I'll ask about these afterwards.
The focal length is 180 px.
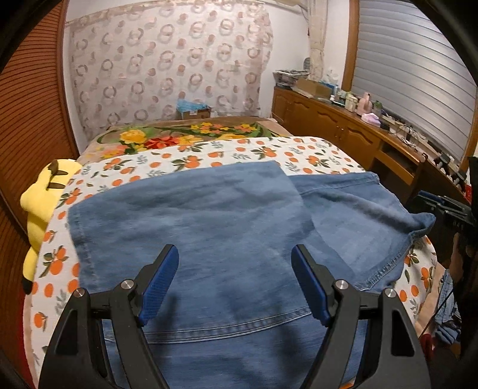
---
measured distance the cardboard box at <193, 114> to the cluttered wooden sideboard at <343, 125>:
132 cm
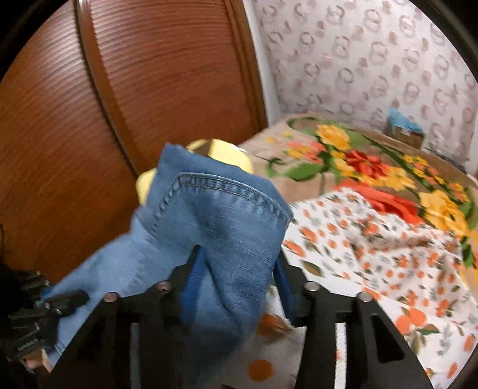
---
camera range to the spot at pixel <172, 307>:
6 cm
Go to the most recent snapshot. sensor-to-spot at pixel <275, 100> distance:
155 cm
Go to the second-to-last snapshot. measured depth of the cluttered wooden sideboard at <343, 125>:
115 cm
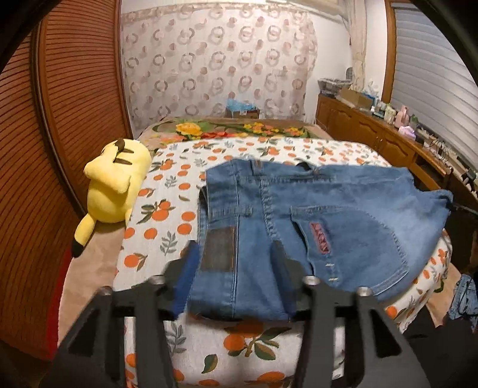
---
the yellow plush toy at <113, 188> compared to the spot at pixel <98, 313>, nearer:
the spot at pixel <98, 313>
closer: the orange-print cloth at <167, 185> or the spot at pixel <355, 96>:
the orange-print cloth at <167, 185>
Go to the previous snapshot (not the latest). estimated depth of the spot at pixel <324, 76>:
116 cm
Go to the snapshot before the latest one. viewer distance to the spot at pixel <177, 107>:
65 cm
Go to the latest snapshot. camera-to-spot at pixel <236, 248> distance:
19 cm
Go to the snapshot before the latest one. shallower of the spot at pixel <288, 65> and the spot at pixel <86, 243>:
the spot at pixel <86, 243>
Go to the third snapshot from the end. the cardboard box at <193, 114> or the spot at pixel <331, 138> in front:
the spot at pixel <331, 138>
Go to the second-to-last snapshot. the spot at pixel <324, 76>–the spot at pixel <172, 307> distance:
160 cm
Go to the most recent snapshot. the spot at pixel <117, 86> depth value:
79 cm
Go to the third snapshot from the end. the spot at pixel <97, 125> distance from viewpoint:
143 cm
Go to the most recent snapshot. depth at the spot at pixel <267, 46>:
140 cm
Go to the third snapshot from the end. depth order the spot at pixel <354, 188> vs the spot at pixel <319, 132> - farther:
the spot at pixel <319, 132>
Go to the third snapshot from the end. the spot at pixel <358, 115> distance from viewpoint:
116 cm
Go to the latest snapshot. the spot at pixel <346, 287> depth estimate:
15 cm
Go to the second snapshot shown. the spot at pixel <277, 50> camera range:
122 cm
